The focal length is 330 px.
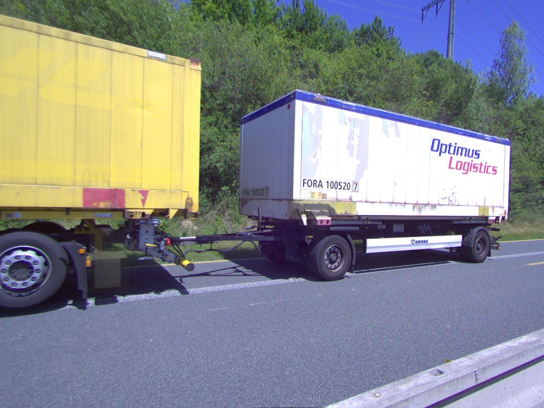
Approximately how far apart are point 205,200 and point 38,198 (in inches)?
82.9

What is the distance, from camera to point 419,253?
996cm

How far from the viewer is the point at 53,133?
4.40 m

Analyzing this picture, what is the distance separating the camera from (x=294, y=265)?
25.9 ft

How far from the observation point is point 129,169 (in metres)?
4.85

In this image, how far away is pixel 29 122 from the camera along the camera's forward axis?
4.29 m

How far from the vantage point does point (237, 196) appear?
5.60 m

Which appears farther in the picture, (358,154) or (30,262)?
(358,154)

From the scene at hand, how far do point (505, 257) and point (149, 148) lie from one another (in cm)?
1001

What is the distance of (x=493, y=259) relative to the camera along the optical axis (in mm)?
9053

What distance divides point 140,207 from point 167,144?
3.19ft

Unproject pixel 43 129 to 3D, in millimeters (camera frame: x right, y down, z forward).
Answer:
(-2854, -892, 4358)

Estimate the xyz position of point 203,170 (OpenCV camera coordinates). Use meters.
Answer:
(-1.07, -0.50, 5.32)

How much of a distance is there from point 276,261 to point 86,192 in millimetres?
4773

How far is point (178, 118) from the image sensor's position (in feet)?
16.7

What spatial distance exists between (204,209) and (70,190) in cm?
176

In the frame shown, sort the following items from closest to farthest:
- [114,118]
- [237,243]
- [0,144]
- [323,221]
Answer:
[0,144] → [114,118] → [237,243] → [323,221]

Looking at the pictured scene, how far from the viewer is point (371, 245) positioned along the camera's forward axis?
712cm

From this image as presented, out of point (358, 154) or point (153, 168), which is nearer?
point (153, 168)

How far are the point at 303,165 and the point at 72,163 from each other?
4573mm

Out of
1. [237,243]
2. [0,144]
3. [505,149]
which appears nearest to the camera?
[0,144]

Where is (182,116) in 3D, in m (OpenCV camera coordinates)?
(-1.34, -1.27, 5.15)

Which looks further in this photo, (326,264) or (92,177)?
(326,264)
